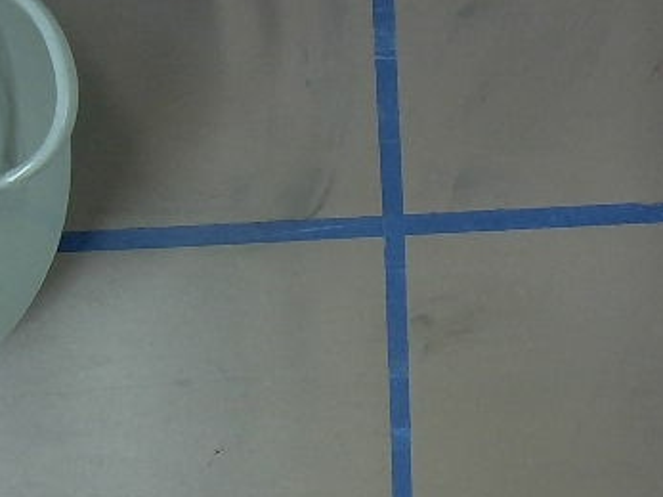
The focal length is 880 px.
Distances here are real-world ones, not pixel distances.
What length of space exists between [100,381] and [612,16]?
0.969 feet

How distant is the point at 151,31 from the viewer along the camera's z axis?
0.41 meters

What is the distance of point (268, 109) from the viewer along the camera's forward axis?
16.26 inches

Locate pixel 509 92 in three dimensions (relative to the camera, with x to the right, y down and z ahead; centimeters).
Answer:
(8.1, -7.1, 40.8)

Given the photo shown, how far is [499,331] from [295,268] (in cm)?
10.3

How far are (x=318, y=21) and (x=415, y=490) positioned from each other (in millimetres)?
230

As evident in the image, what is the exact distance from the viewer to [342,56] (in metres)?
0.41

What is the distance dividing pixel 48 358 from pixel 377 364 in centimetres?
16.0

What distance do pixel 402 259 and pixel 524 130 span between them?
3.22 inches

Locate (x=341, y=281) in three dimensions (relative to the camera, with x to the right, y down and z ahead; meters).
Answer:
(0.005, 0.016, 0.423)

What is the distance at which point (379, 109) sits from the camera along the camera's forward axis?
411 mm

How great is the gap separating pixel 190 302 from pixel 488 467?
0.17 m

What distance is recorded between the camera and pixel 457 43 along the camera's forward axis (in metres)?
0.41

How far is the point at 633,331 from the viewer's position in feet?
1.38

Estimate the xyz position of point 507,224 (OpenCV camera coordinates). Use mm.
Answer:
(83, -11, 417)

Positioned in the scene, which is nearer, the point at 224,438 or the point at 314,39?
the point at 314,39

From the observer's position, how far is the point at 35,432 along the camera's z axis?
1.439 ft

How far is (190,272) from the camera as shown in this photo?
0.42 meters

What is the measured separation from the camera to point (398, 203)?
417 mm

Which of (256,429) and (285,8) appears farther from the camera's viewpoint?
(256,429)

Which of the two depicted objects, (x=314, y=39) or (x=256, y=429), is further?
(x=256, y=429)
